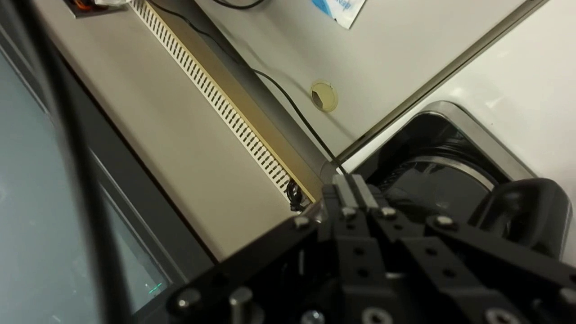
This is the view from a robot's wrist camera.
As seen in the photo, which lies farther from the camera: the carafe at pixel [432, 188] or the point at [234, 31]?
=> The point at [234, 31], it's more distant.
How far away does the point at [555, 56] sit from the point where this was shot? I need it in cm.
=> Close to 33.8 cm.
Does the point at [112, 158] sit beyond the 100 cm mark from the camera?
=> No
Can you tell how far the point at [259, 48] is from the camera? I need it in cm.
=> Looks like 82.9 cm.
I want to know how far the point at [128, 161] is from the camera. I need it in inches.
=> Around 24.6 in.
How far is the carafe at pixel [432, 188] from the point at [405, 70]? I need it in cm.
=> Looks like 32.5 cm.
